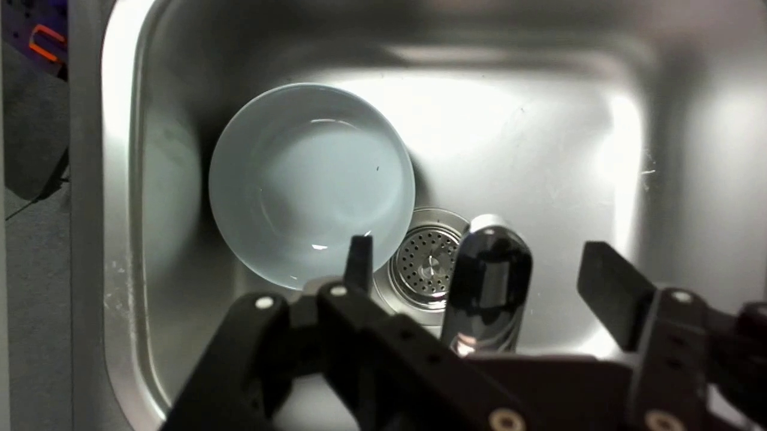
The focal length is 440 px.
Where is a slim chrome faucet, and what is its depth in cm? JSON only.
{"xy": [494, 258], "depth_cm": 14.9}
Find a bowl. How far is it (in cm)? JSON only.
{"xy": [313, 178], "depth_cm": 44.8}
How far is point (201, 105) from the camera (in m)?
0.372
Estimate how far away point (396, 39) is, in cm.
41.7
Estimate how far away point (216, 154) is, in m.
0.380
